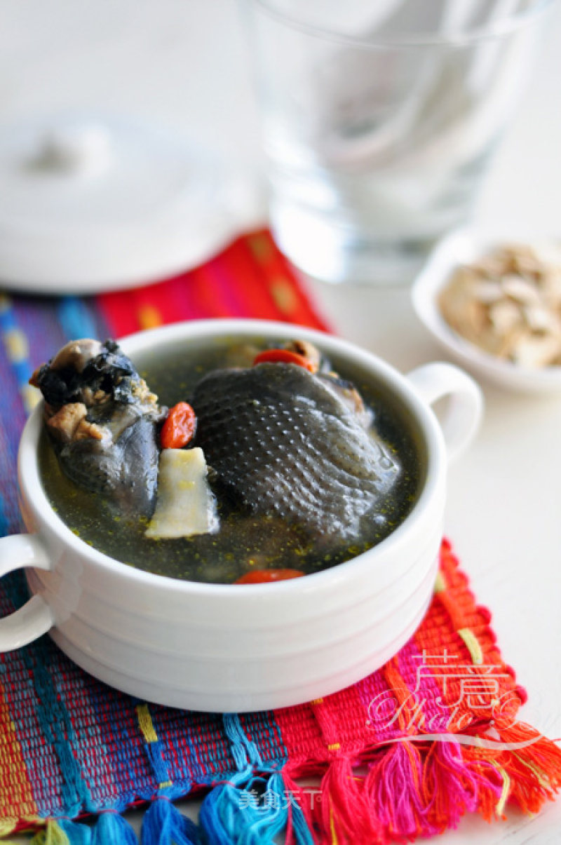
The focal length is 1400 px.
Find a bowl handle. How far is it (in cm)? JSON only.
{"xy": [457, 402], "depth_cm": 42.4}
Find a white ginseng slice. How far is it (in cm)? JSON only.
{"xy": [182, 497], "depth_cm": 35.8}
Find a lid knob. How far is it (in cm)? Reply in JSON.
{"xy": [75, 149], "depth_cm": 53.4}
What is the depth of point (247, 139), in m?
0.65
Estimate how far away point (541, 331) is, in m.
0.48
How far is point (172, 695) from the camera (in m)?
0.35
